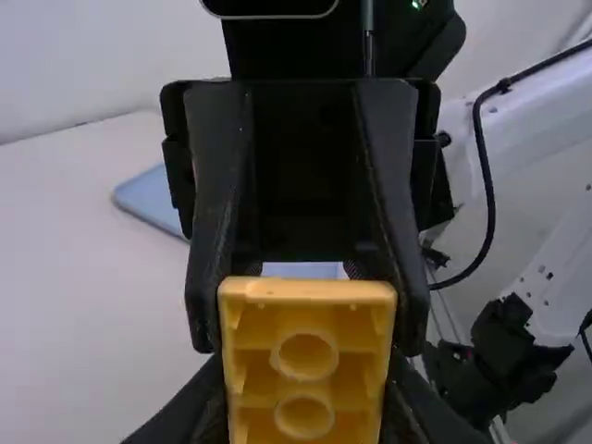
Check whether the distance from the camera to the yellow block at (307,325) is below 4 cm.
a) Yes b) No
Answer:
b
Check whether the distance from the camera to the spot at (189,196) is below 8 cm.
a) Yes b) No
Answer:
b
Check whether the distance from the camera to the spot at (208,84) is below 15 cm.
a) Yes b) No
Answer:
a
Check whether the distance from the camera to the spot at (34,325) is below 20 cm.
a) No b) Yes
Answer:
a
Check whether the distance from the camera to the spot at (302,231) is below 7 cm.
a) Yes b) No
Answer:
b
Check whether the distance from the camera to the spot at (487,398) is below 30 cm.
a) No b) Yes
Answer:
a
